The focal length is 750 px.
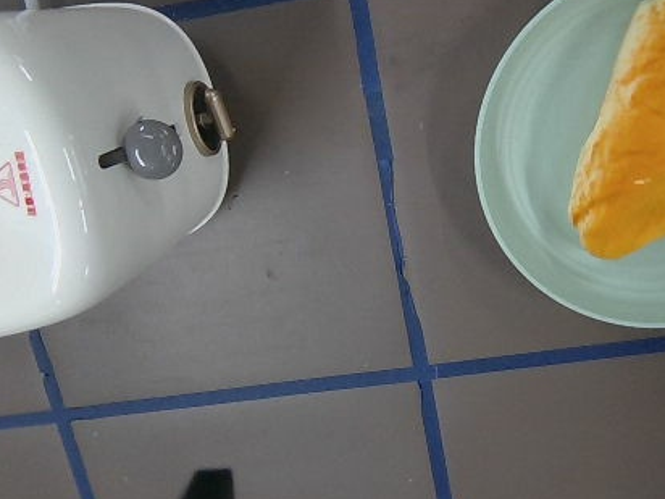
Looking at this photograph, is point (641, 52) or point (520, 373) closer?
point (641, 52)

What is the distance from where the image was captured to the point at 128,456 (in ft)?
1.739

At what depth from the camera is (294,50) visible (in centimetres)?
41.9

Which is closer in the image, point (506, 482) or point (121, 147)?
point (121, 147)

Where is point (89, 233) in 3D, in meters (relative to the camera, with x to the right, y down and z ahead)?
(-0.094, -0.007, 0.302)

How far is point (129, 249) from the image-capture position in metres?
0.323

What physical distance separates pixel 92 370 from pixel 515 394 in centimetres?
27.4

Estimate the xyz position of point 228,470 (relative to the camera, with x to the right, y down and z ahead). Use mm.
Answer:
(-69, 148, 520)

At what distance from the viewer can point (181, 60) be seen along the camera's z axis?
0.393 m

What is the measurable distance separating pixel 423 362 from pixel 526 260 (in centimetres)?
9.7

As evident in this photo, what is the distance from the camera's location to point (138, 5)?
40.8 centimetres

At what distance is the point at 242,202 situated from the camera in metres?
0.454

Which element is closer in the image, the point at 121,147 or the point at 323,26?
the point at 121,147

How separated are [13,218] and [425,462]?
30.5cm

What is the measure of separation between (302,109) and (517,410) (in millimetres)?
229

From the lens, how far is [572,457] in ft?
1.551

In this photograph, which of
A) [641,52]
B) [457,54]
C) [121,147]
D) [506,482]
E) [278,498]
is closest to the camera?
[121,147]

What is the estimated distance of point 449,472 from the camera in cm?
49.1

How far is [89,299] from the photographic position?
12.56 inches

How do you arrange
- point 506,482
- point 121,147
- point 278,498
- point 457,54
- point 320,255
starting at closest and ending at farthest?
point 121,147 → point 457,54 → point 320,255 → point 506,482 → point 278,498

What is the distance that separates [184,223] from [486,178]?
16.0 cm

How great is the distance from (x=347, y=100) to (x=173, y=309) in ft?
0.572

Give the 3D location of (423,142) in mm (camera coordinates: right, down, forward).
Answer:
(52, -61, 424)
